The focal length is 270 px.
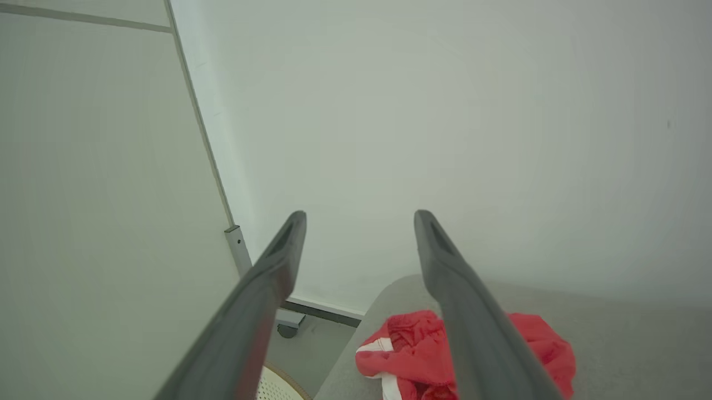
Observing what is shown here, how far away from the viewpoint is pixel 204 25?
678 mm

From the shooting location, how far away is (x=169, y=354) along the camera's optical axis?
0.661m

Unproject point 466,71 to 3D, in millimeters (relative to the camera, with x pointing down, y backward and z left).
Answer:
(-257, -488, -202)

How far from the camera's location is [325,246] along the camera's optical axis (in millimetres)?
747

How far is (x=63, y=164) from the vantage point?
467mm

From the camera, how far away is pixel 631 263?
470 millimetres

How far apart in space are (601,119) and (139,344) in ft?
3.357

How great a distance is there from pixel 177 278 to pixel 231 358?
2.487 feet

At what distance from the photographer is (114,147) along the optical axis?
0.540 m

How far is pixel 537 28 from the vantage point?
428 mm

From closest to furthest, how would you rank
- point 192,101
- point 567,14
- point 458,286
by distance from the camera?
point 458,286
point 567,14
point 192,101

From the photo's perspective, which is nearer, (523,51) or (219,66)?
(523,51)

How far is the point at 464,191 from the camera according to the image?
21.77 inches

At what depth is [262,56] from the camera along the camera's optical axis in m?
0.641

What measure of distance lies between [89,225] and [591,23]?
952 mm

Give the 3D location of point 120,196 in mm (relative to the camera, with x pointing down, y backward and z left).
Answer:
(-32, -556, 497)

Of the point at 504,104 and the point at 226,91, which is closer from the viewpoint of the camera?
the point at 504,104

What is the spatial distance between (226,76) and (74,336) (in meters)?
0.665

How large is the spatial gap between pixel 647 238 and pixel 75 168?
1.046 meters

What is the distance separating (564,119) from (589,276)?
0.303 m

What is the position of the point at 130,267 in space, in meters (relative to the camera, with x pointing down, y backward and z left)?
(0.122, -0.579, 0.494)

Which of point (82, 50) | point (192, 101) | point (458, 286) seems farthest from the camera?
point (192, 101)

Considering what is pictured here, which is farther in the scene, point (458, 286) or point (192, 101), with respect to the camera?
point (192, 101)
